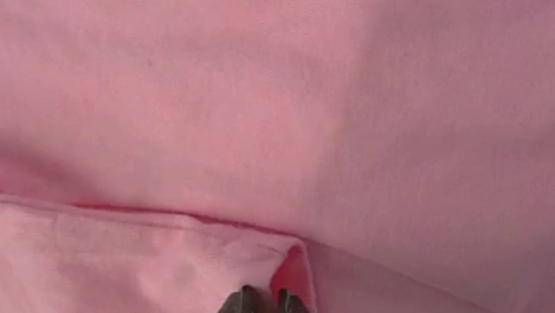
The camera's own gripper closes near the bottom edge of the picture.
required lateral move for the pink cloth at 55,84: Left.
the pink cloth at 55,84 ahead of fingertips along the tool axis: 7.5 cm.
